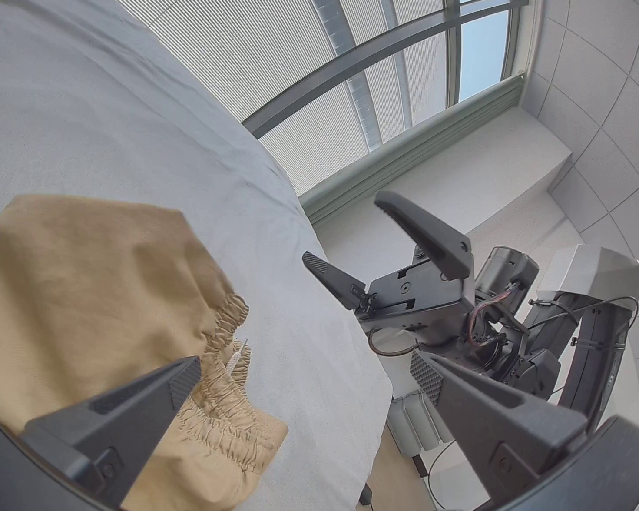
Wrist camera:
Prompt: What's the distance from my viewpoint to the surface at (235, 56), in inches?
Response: About 33.2 inches.

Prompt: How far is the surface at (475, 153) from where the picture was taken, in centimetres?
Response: About 178.7 centimetres.

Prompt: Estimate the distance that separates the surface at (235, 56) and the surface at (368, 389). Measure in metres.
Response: About 1.531 metres.

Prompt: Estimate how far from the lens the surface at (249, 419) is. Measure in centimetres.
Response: About 15.5 centimetres.

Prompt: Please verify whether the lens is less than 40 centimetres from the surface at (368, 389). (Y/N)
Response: N.

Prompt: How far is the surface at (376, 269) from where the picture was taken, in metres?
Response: About 1.922 metres.

